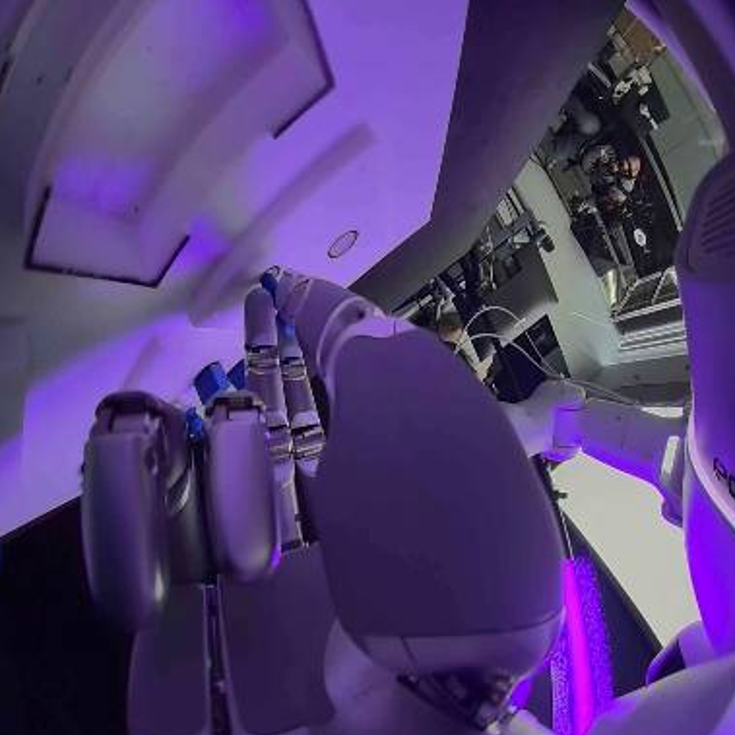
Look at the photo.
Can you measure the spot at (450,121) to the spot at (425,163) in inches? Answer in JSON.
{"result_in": 1.1}
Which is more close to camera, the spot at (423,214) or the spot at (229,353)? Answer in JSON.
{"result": "spot at (229,353)"}
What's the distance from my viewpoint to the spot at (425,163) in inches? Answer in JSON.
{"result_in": 5.8}
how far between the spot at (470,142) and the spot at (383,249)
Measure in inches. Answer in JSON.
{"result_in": 4.0}
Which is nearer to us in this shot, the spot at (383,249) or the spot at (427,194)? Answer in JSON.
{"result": "spot at (427,194)"}
